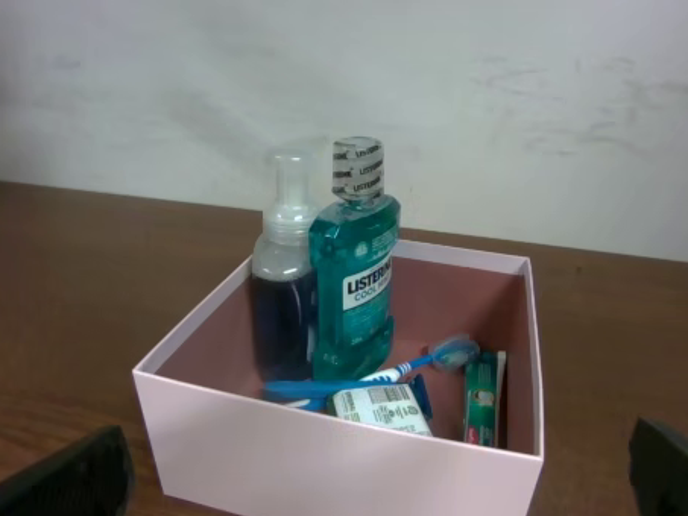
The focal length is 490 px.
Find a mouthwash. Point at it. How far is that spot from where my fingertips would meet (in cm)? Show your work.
Where the fingertips would meet: pixel (366, 452), depth ≈ 9.5 cm
Mouthwash: pixel (353, 234), depth ≈ 30.4 cm
Forward = object depth - fingertip depth = 30.4 - 9.5 = 20.9 cm
Right of the fingertips ≈ -0.9 cm
Down from the fingertips ≈ -5.8 cm
Straight-line distance = sqrt(forward^2 + right^2 + down^2) = sqrt(20.9^2 + (-0.9)^2 + (-5.8)^2) = 21.7 cm
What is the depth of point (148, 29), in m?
0.589
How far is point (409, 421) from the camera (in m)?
0.303
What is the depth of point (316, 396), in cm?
33.4
